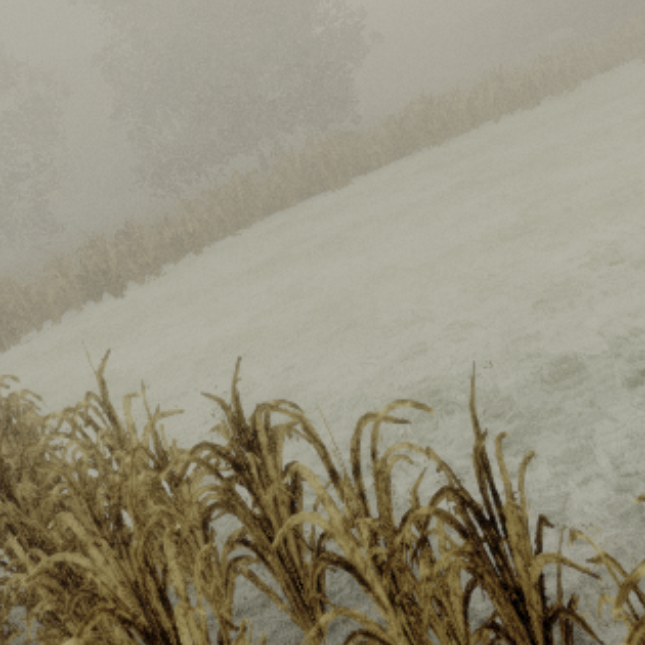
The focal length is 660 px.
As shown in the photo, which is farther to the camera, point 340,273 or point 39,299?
point 39,299

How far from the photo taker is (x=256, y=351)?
35.3 feet

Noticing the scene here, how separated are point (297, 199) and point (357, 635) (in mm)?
21192

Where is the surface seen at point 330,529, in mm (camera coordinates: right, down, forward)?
(55, 1002, 3475)

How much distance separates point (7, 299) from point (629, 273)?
53.4 feet

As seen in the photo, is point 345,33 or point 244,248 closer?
point 244,248

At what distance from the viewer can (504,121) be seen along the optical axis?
2372 centimetres

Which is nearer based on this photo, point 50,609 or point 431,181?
point 50,609

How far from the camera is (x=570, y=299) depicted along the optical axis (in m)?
7.79

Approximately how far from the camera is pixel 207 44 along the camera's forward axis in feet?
112

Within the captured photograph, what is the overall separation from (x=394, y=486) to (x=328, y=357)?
3678 millimetres

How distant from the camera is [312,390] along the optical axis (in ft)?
27.4

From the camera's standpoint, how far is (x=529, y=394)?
616 centimetres

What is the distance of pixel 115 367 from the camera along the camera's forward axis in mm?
13349

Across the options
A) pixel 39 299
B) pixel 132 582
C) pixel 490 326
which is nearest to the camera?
pixel 132 582

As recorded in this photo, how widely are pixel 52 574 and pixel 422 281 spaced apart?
25.1 ft

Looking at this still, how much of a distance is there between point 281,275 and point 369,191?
7191 mm

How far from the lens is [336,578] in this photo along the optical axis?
16.1ft

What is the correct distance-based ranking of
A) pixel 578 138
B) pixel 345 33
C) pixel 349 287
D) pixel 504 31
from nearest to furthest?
pixel 349 287 < pixel 578 138 < pixel 345 33 < pixel 504 31

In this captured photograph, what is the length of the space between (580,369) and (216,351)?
6.96 metres

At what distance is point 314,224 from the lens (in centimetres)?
2029

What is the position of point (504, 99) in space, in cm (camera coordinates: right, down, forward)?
(702, -859, 2375)

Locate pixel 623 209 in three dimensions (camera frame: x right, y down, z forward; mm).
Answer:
(4925, -1854, 10242)
